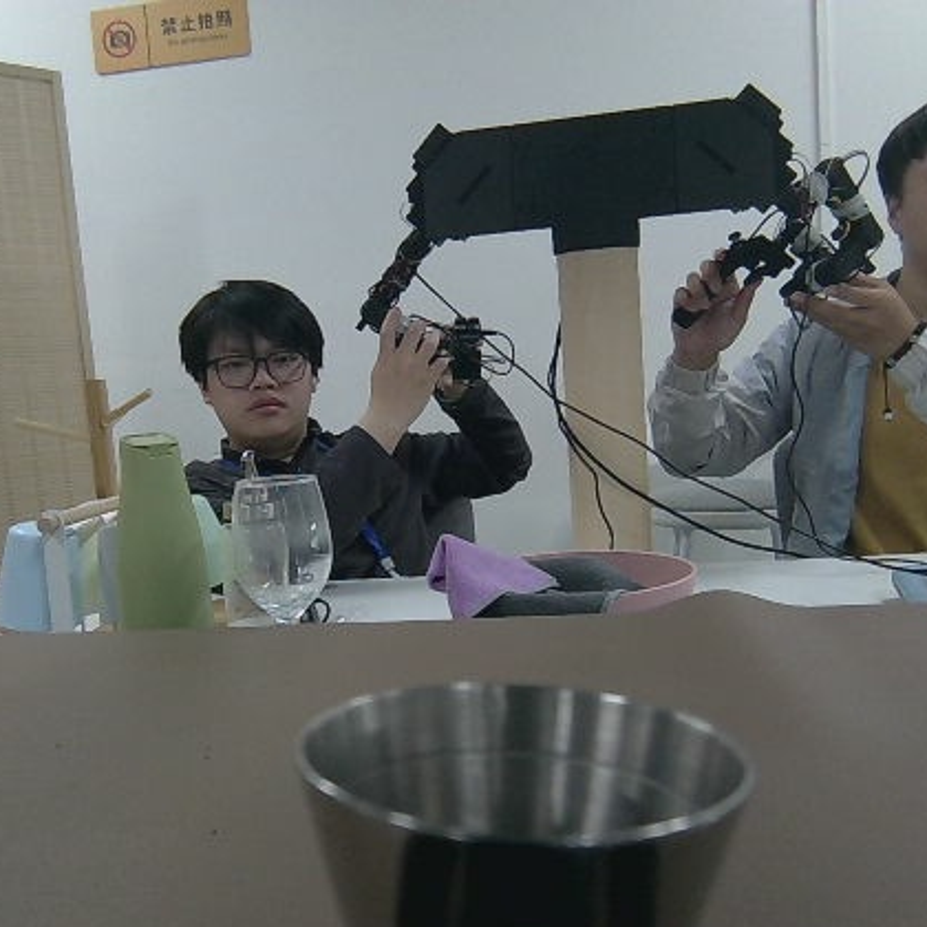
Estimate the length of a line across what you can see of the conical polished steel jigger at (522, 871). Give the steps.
Physical size ≈ 7.8 cm
Edges: (329, 871), (714, 871)
Size in pixels = 714 - 329 = 385 px
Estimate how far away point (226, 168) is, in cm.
252.6
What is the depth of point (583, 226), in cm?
118.7
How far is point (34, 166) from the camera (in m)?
2.062
